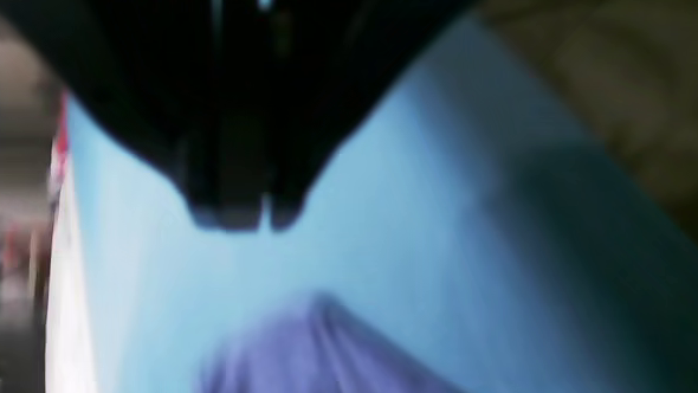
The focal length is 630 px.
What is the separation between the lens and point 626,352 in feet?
0.494

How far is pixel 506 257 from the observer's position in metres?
0.168

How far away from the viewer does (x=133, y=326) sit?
0.505m

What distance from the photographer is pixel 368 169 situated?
0.677 feet

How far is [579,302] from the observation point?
6.18 inches

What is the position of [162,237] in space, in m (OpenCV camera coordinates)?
(-0.121, 0.028, 0.407)

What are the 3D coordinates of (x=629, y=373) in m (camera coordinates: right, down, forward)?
(0.055, 0.035, 0.149)

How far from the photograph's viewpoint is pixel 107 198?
56.5 centimetres

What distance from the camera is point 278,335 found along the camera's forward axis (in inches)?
10.33

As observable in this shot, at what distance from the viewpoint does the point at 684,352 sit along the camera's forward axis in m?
0.148

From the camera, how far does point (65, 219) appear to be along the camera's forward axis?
0.871m

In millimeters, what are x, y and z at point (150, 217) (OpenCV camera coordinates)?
(-136, 16, 430)
